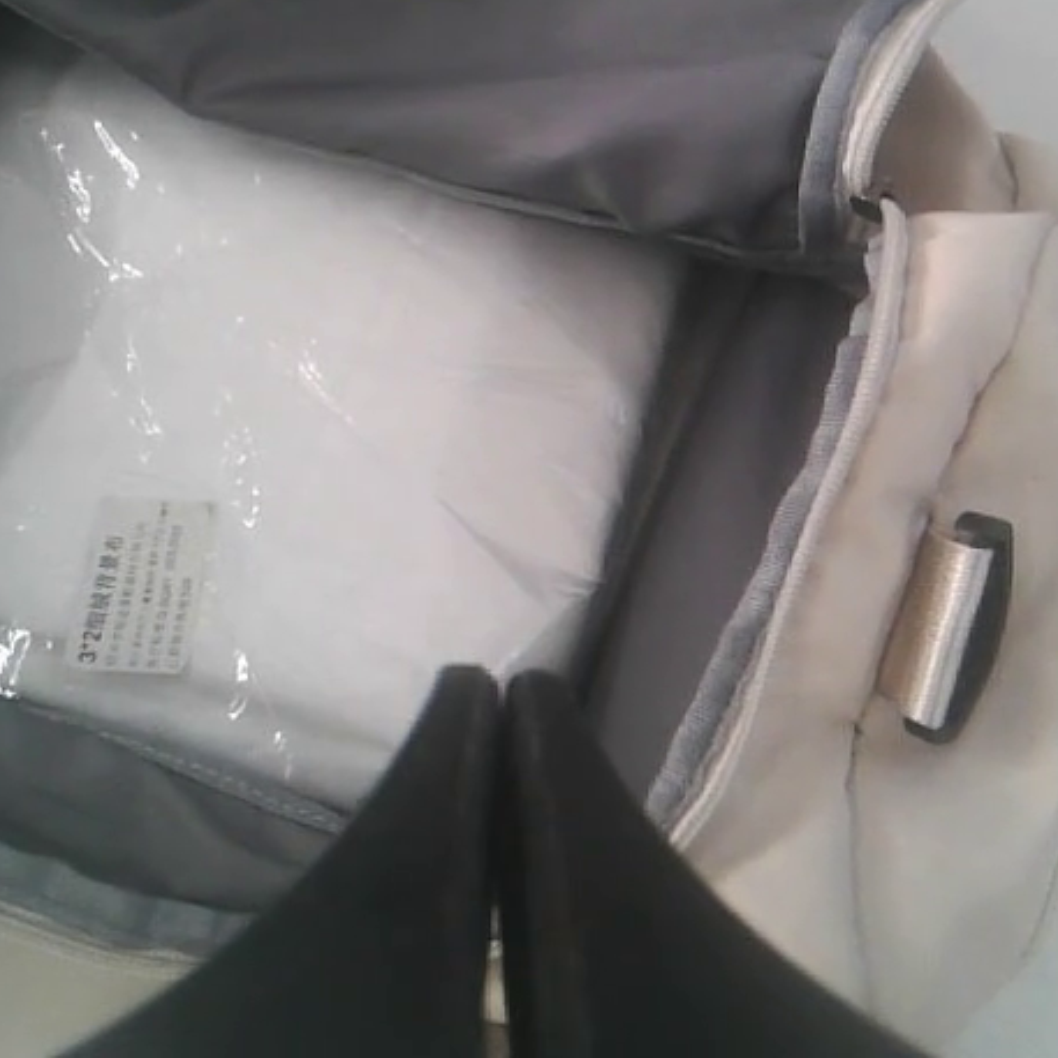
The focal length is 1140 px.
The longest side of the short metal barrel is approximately 4.7cm.
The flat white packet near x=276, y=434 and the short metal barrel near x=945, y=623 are 18.3cm apart.
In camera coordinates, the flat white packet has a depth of 32.4cm.
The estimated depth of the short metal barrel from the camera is 23.2cm.
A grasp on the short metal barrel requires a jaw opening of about 2.4cm.
